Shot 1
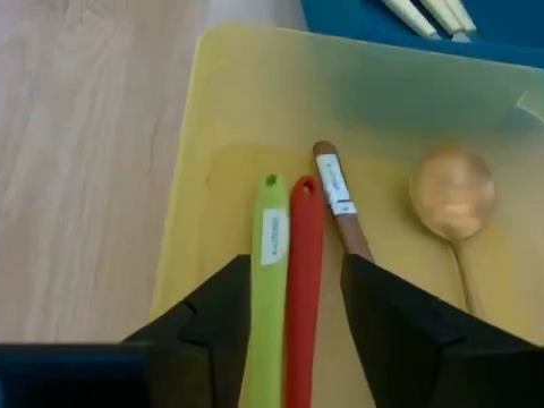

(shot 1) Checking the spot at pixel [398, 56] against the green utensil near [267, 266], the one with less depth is the green utensil near [267, 266].
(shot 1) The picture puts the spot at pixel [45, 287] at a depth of 14.9 centimetres.
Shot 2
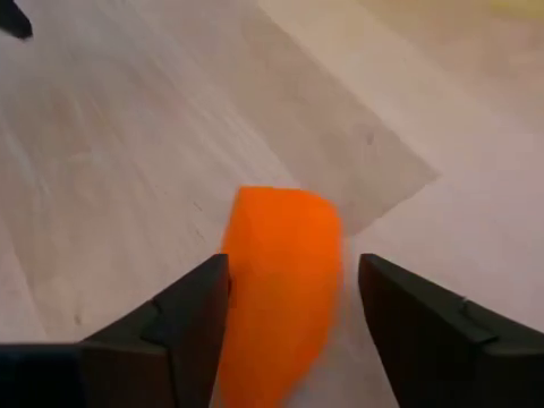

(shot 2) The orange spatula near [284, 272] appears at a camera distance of 11.4 centimetres.
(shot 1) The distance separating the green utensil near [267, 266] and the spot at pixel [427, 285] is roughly 8.5 centimetres.
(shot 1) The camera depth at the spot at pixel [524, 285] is 19.3 centimetres.
